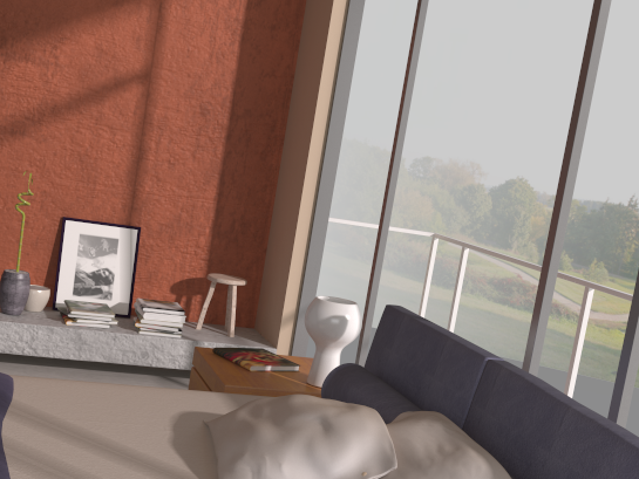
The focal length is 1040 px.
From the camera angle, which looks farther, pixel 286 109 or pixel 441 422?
pixel 286 109

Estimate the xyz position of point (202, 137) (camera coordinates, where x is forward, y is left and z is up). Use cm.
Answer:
(642, 71, 62)

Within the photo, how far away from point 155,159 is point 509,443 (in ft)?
13.3

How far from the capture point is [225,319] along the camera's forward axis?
6463 millimetres

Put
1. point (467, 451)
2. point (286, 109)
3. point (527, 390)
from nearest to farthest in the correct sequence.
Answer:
point (467, 451)
point (527, 390)
point (286, 109)

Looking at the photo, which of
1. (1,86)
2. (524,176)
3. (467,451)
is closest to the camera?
(467,451)

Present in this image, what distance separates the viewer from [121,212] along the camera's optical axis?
6.34 meters

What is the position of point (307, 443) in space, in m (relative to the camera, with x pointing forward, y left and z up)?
(2.66, 0.03, -0.53)

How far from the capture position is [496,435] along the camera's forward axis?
2.79 meters

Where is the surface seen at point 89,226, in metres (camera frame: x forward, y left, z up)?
(6.28, 1.37, 0.07)

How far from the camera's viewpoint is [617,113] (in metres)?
21.7

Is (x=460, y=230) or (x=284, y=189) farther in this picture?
(x=460, y=230)

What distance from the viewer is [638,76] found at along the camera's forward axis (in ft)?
70.7

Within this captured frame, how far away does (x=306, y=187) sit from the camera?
19.9ft

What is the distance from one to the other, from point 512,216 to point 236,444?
66.7 ft

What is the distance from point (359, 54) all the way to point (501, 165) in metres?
4.18

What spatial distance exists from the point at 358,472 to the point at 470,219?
67.8 feet

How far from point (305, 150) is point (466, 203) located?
17.2 m

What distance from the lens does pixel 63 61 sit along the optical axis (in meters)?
6.14

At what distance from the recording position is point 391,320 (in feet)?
12.1

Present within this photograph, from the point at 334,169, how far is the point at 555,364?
17249 mm

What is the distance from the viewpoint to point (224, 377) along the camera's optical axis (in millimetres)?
3904

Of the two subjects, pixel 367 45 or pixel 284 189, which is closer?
pixel 284 189
